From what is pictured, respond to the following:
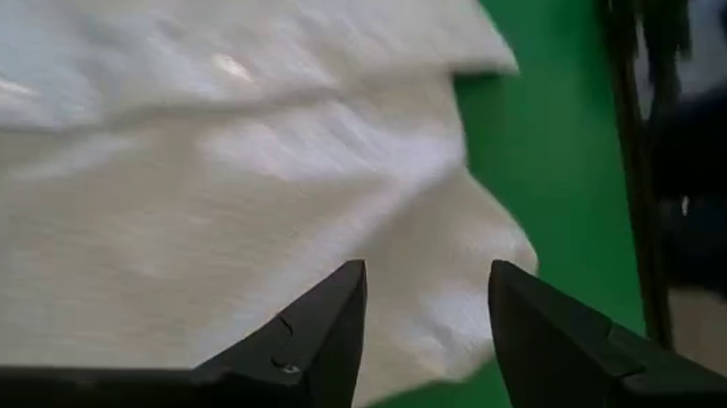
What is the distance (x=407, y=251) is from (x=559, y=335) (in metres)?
0.14

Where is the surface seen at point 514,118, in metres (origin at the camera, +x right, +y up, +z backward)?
(0.082, 0.047, -0.245)

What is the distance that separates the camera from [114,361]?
0.562 feet

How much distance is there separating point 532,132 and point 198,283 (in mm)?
185

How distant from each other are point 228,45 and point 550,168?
0.18 metres

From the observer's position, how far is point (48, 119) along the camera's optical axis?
0.597 ft

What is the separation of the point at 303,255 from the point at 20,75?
13.4 centimetres

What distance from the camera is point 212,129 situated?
198mm

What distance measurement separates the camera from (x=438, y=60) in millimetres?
236

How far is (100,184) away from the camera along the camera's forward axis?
0.595ft

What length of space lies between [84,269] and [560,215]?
0.737 ft

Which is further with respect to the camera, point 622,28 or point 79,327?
point 622,28

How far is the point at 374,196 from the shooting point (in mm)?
213

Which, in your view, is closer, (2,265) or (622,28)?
(2,265)

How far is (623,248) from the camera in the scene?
251mm

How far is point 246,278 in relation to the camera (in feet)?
0.63

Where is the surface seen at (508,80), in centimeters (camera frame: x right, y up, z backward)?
(8.0, 6.8, -24.8)

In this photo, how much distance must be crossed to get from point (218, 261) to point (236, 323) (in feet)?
0.09

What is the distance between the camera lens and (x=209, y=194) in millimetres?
192

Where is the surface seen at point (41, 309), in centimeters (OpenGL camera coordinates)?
(-11.9, -3.9, -16.8)

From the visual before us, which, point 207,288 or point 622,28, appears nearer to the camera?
point 207,288
